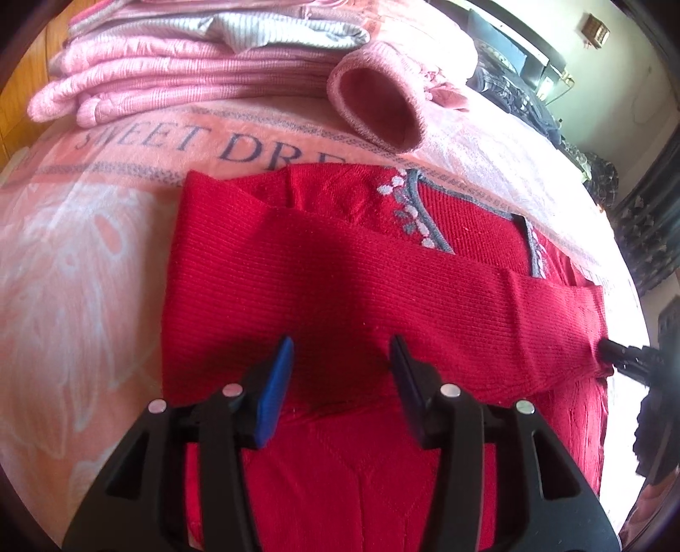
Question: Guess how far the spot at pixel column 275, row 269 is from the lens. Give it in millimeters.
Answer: About 136mm.

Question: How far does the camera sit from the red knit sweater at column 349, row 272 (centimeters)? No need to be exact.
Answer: It's about 14cm away.

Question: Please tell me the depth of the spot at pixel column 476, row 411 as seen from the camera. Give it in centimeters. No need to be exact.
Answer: Somewhere near 6cm.

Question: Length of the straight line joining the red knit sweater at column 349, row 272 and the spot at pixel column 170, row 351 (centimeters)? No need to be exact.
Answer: Straight line: 10cm.

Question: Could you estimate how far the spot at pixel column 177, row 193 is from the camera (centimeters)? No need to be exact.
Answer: 15cm.

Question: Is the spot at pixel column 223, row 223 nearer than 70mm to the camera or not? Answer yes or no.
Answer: No

